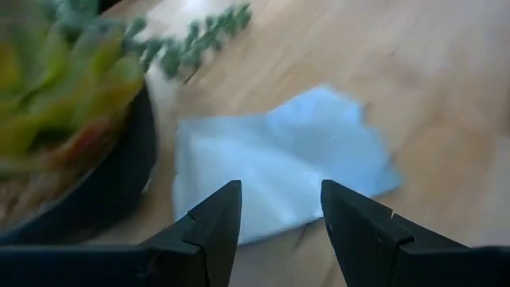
Input: How far ahead along the tool axis is the white paper scrap @ (x=278, y=163) from the TCP (centimeters)? Digits only.
Output: 1.2
Input: Measure how far the white paper scrap @ (x=278, y=163) sits above or below the gripper's centerline in the wrist view. Use centimeters. Digits only. Use signs: + is down.
Output: -0.7
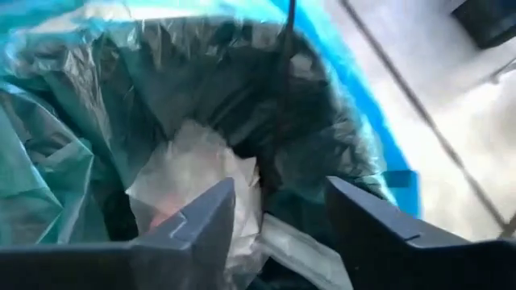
Input: Measure how far the bag @ (x=48, y=162) sits above or below the gripper's centerline in the wrist view. Use centimeters. Digits only. Use signs: + is down.
Output: -1.3
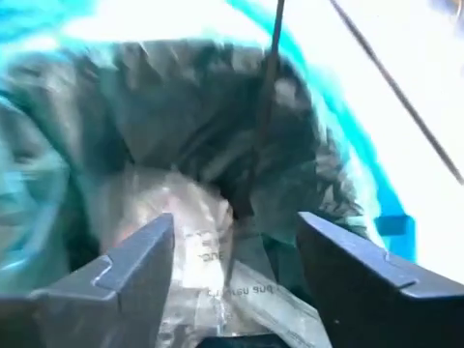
Input: Measure how far the teal bag @ (x=14, y=174) sits above or below the gripper's centerline in the wrist view. Use centimeters. Digits only. Use signs: + is down.
Output: -0.9
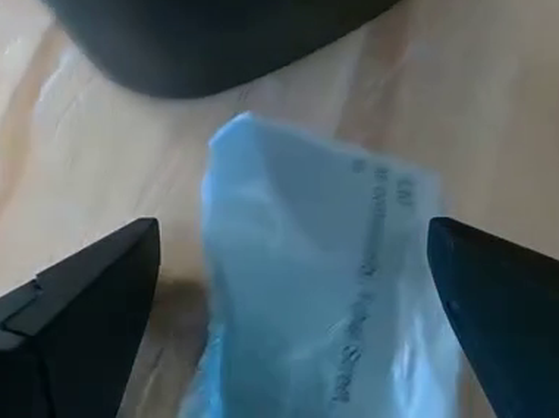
Input: Measure how far the pale bluish-white printed scrap @ (x=324, y=277) sits above or below the gripper's centerline in the wrist view. Use centimeters. Digits only. Count down as positive.
Output: +0.9
